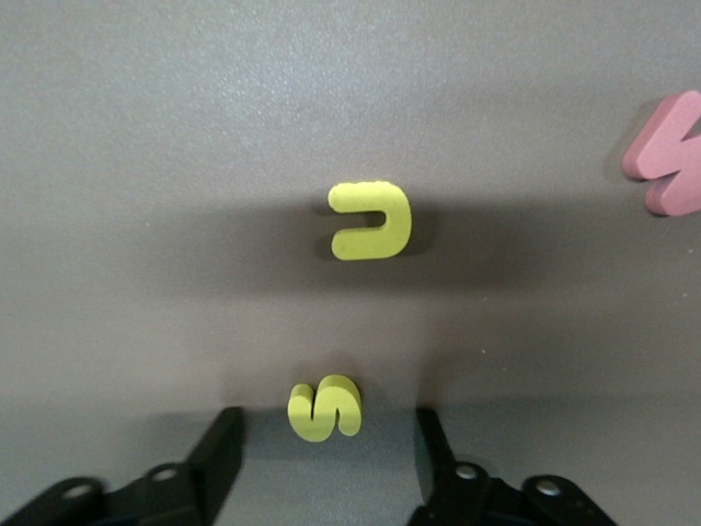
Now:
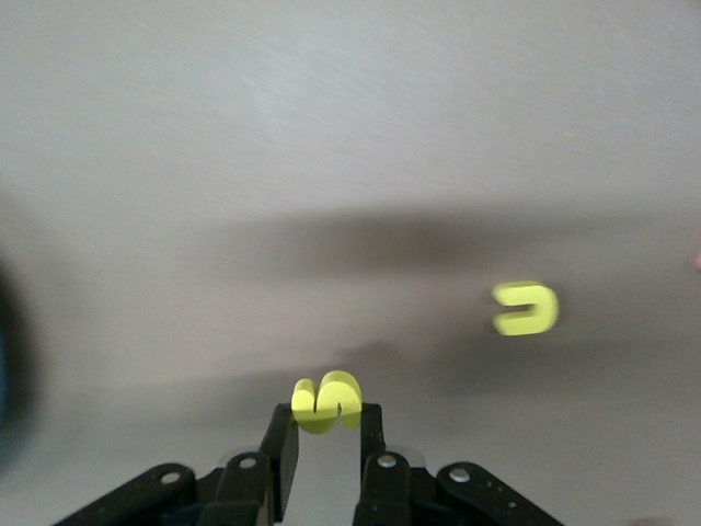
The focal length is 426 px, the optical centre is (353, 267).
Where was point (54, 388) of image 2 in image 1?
out of view
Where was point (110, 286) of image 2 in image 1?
out of view
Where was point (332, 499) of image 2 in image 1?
hidden
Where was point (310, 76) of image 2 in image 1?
out of view
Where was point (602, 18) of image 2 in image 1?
out of view
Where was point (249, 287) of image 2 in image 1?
out of view
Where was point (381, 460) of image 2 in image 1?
on the gripper
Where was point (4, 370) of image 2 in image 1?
out of view
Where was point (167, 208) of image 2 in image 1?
out of view
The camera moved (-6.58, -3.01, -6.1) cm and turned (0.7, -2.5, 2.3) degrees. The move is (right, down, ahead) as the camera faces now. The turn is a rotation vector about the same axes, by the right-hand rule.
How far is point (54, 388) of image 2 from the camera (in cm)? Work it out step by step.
Match in image 1: out of view, so can't triangulate
Depth by eye: about 21.4 cm
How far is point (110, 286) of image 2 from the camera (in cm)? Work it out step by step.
Match in image 1: out of view, so can't triangulate
Depth by eye: about 20.0 cm
